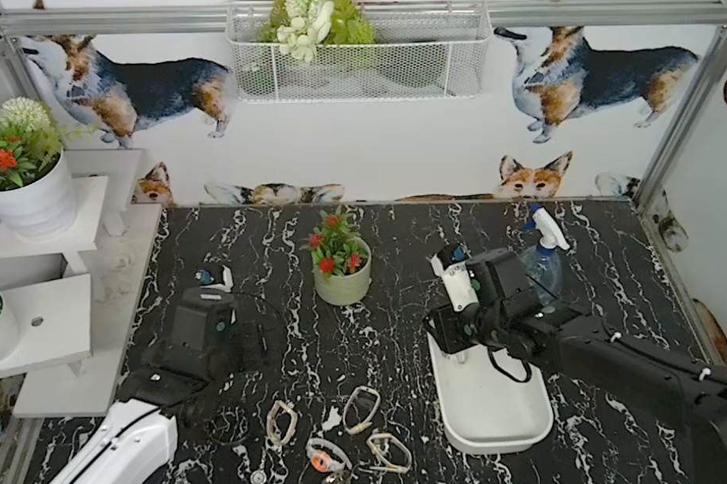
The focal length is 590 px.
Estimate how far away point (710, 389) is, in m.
0.51
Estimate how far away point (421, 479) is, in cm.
87.8
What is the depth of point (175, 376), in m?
0.62
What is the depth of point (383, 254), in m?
1.16
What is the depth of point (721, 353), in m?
1.06
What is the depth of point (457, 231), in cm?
120.1
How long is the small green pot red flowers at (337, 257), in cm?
20.1
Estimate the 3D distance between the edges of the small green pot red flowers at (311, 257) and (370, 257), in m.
0.10
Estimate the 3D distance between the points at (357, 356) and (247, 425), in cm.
21.6
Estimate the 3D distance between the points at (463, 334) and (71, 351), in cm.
55.4
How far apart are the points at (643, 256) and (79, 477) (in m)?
1.07
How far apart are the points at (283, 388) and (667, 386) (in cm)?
60.4
